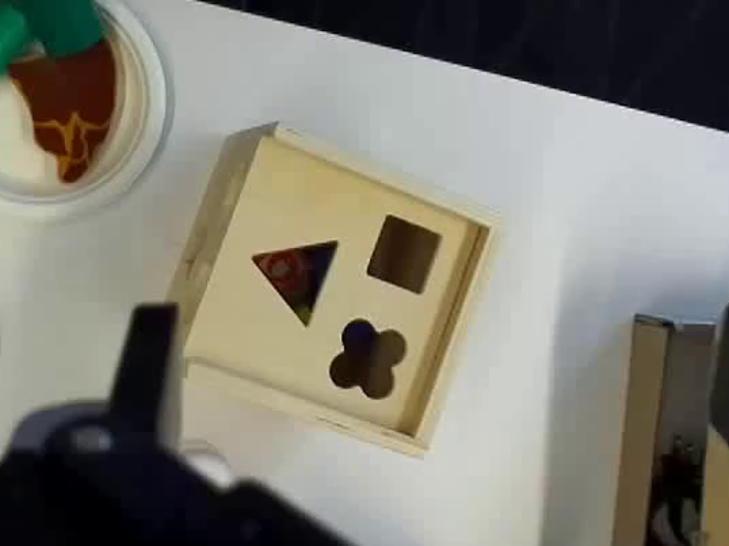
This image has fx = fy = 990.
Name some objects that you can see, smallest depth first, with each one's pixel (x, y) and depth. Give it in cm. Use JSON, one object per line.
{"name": "wooden shape sorter box", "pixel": [313, 281], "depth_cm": 54.3}
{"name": "brown toy food", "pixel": [71, 102], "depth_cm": 61.8}

